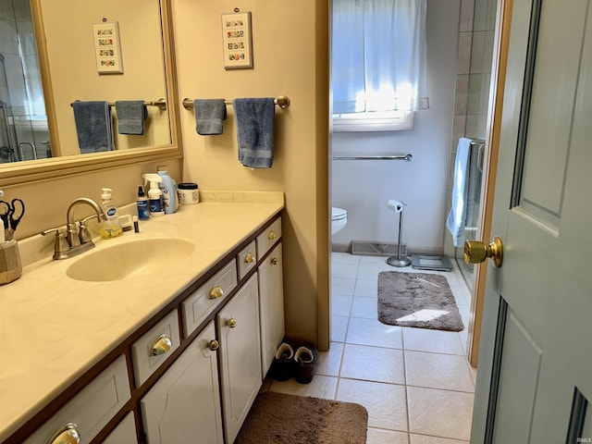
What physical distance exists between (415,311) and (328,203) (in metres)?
1.12

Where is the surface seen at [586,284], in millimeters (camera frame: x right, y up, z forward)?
(390, -84, 535)

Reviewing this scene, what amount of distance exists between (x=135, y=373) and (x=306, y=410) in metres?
1.09

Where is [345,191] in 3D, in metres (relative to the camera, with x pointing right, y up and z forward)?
(0.45, 0.27, 3.64)

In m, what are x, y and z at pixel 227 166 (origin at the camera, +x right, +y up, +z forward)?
(-0.35, 0.28, 2.03)

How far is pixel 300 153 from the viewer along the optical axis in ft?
6.35

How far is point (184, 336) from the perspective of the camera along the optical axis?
1075 mm

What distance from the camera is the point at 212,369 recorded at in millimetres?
1250

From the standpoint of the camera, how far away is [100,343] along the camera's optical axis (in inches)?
29.4

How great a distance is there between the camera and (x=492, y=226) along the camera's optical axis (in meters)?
0.94

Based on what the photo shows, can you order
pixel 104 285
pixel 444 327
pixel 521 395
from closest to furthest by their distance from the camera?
pixel 521 395, pixel 104 285, pixel 444 327

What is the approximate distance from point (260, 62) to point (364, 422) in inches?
65.6

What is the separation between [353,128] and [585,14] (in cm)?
295

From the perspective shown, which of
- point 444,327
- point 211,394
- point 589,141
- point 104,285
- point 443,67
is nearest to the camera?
point 589,141

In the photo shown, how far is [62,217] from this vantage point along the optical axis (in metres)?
1.36

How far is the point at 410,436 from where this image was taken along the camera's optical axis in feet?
5.27

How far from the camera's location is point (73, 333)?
0.78 m

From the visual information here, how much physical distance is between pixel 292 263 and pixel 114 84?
3.79ft

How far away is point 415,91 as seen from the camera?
3160 millimetres

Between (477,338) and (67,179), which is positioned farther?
(477,338)

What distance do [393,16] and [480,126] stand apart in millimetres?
1106

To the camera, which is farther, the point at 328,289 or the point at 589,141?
the point at 328,289

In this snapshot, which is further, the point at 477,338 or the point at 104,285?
the point at 477,338
